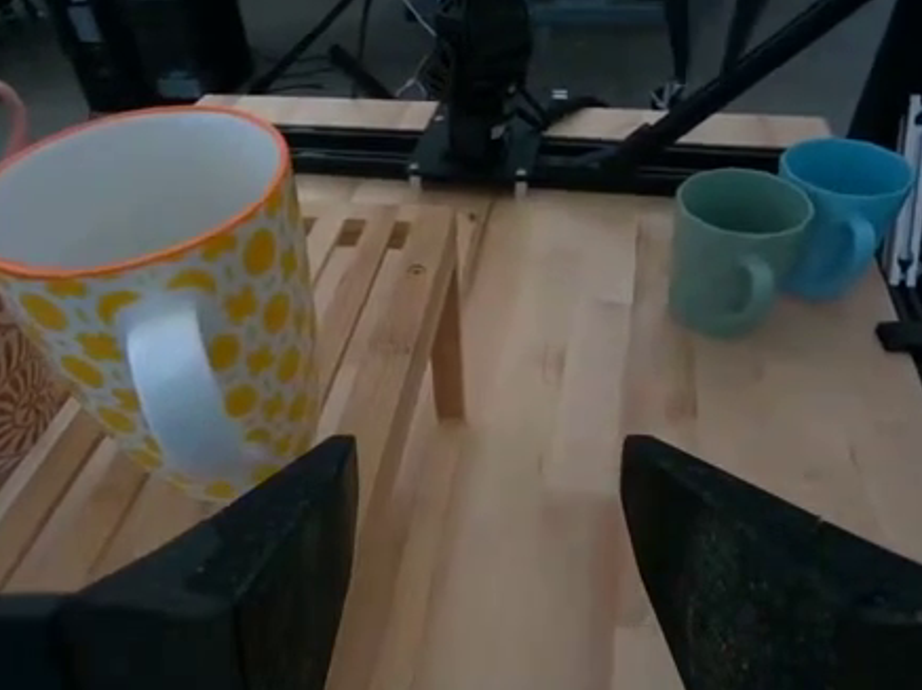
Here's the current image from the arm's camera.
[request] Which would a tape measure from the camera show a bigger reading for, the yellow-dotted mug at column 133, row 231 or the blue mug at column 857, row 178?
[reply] the blue mug
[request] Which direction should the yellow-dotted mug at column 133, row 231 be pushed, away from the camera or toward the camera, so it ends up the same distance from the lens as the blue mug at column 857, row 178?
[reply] away from the camera
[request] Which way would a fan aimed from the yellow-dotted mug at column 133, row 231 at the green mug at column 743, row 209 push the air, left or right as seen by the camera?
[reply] right
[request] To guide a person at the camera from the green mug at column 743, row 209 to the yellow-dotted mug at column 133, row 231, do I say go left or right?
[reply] left
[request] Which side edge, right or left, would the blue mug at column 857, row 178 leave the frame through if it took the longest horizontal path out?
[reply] left
